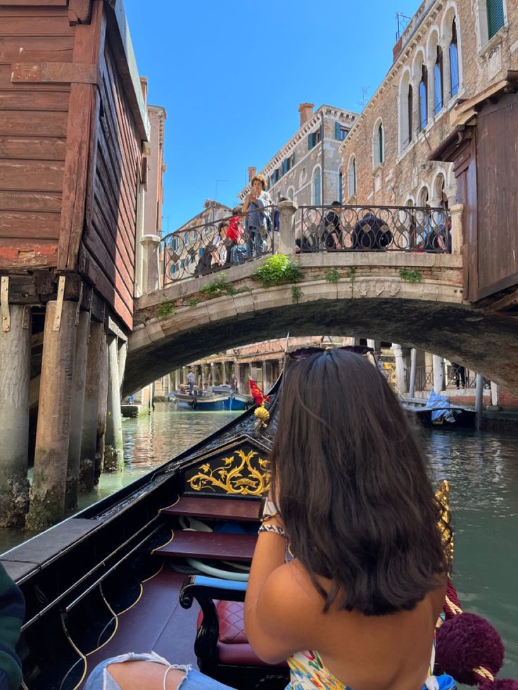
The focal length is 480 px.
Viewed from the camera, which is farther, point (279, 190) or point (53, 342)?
point (279, 190)

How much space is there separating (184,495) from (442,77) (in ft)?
38.4

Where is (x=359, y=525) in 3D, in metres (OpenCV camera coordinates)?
(0.15, 0.27, 0.73)

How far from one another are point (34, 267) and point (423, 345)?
7.41 m

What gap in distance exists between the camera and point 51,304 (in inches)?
148

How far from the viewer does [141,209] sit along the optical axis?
786cm

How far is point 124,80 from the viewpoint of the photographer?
5.46m

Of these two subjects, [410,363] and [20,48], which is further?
[410,363]

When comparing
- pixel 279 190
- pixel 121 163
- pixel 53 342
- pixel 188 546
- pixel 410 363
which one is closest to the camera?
pixel 188 546

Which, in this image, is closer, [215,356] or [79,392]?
[79,392]

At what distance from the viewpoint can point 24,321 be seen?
12.5 feet

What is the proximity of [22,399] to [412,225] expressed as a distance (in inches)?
207

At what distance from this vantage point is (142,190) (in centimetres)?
805

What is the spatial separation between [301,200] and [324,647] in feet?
85.3

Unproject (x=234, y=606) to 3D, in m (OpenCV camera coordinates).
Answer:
(-0.08, 0.81, 1.50)

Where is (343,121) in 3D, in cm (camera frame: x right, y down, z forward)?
(395, -1052, 2280)

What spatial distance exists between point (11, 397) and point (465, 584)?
340cm

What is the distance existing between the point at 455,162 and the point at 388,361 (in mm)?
15297

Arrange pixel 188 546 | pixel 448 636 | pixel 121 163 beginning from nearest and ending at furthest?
1. pixel 448 636
2. pixel 188 546
3. pixel 121 163

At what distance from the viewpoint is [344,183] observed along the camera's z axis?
17875 millimetres

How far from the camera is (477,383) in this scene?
434 inches

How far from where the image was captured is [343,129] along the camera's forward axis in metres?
22.8

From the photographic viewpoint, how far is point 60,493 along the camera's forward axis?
3648mm
